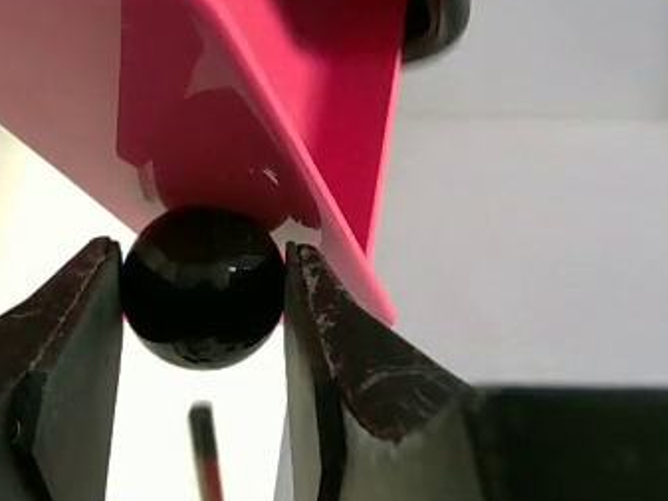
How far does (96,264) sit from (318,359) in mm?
49

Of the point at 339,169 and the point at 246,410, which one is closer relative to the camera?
the point at 339,169

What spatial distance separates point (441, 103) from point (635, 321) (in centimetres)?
27.4

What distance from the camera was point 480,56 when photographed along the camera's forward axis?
71.4 cm

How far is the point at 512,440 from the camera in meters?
0.040

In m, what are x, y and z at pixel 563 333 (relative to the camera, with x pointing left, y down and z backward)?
(-0.207, 0.074, -0.752)

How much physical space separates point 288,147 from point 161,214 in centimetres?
3.6

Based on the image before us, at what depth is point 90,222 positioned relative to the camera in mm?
375

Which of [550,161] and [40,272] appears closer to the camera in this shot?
[40,272]

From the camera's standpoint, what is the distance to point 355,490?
2.67 inches

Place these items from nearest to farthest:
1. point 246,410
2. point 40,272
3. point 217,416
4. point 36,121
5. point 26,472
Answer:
point 26,472 → point 36,121 → point 40,272 → point 217,416 → point 246,410

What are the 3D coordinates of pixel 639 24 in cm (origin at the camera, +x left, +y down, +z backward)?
(-24.3, -18.2, -64.0)

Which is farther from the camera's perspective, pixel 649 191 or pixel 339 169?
pixel 649 191

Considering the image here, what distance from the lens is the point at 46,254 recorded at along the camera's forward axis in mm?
340

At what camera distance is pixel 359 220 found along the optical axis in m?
0.229

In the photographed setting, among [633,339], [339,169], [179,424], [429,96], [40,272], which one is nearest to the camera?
[339,169]

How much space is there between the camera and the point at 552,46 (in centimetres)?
68.7

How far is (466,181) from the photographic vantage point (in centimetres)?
81.4

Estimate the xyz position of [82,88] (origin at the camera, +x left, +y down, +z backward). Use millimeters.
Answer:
(38, -24, -112)

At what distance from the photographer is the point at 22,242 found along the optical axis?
1.059 ft

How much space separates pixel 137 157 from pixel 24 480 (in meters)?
0.065

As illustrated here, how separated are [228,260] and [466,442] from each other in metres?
0.095

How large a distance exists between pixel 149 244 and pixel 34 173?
0.710 ft
